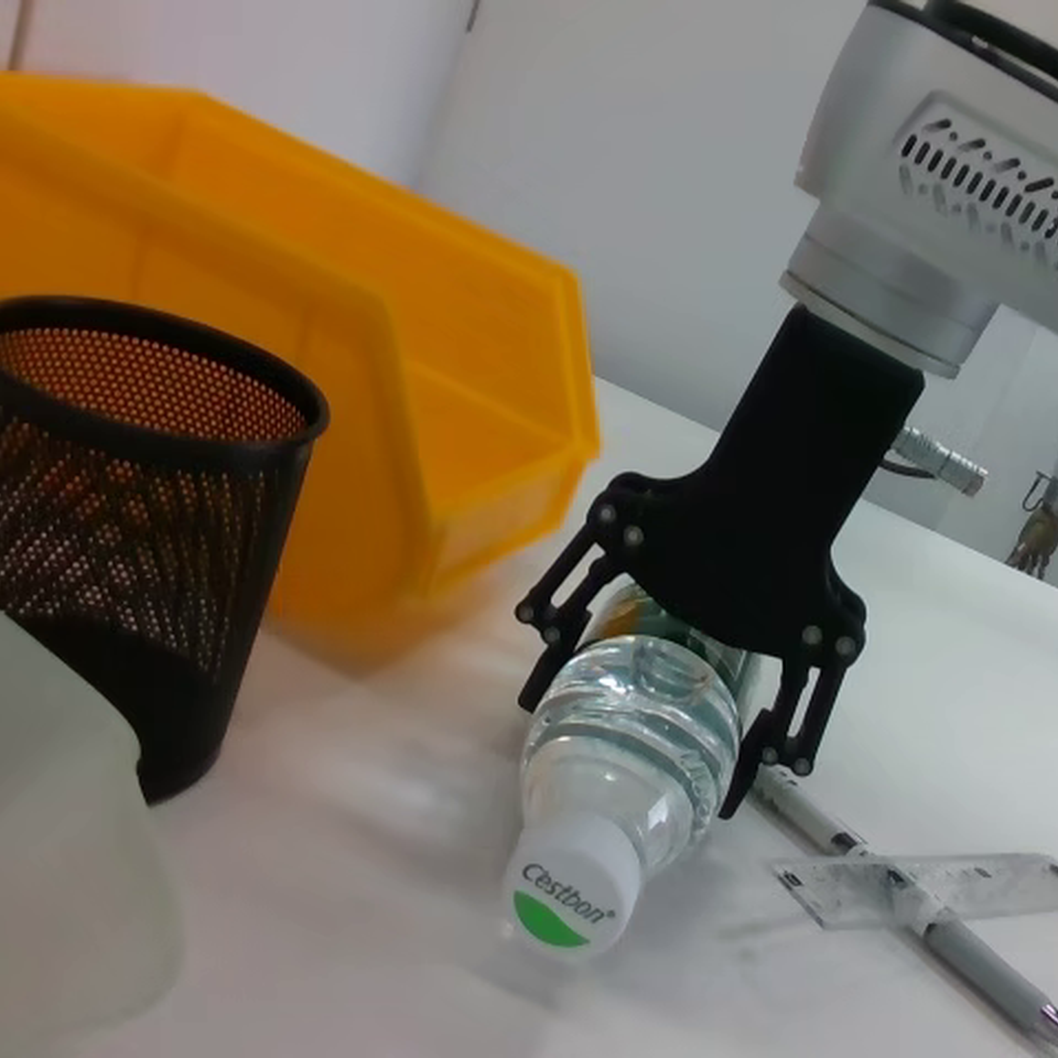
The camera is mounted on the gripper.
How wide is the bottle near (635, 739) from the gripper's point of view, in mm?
55
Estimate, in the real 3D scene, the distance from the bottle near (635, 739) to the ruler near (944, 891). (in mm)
146
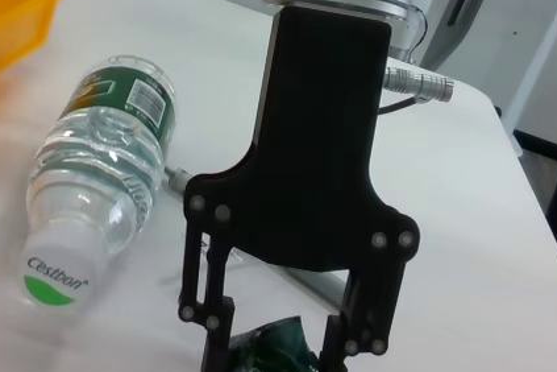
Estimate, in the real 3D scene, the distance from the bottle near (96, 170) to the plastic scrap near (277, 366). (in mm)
110
